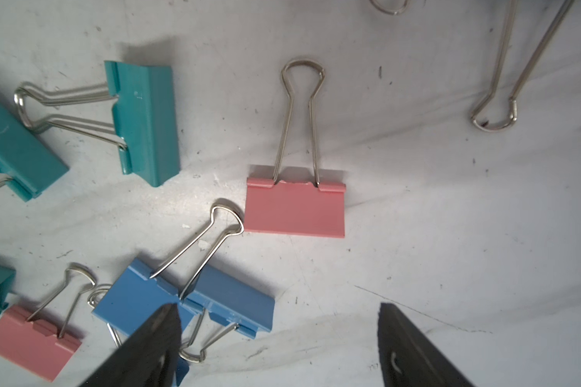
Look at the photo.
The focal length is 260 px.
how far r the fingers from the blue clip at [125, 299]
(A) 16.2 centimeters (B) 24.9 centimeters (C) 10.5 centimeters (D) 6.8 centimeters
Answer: C
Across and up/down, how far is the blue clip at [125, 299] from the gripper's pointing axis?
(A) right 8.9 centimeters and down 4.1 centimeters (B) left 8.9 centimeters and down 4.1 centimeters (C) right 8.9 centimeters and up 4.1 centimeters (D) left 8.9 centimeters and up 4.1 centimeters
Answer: B
